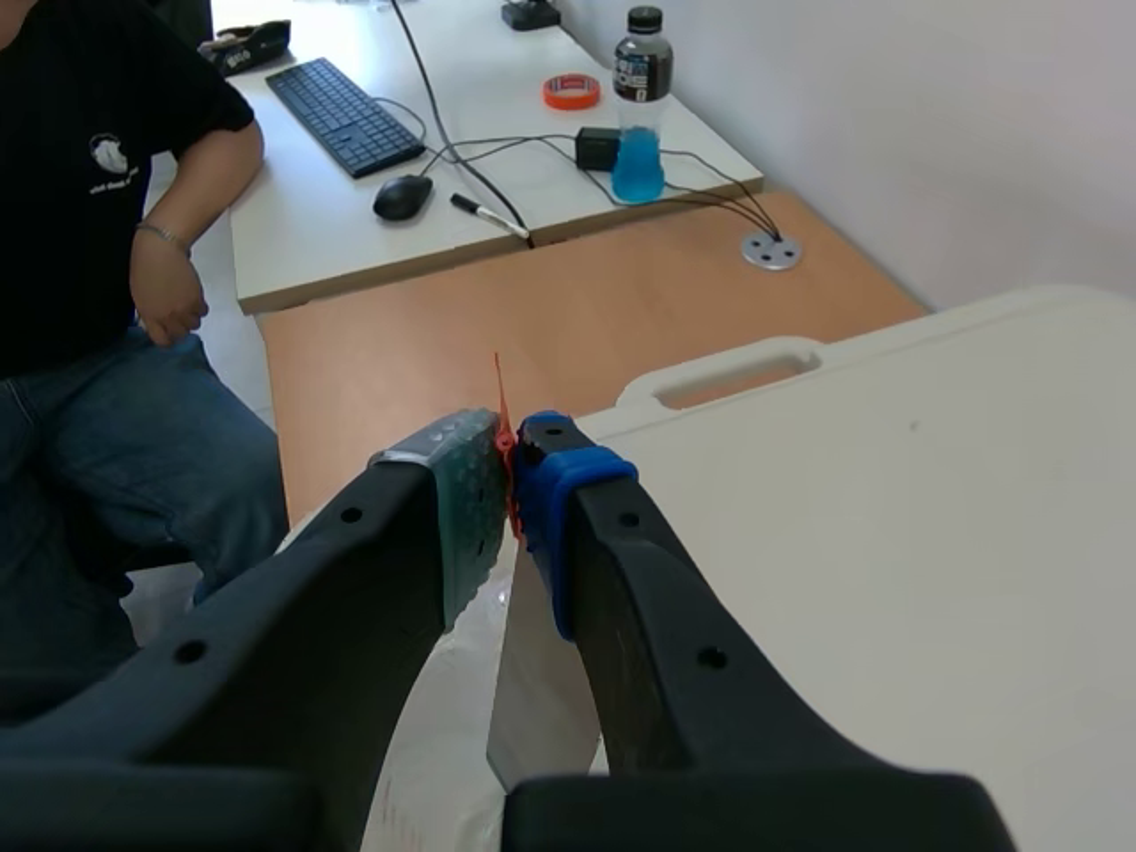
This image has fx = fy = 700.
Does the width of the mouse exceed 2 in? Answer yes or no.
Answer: yes
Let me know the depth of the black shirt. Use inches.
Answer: 30.0
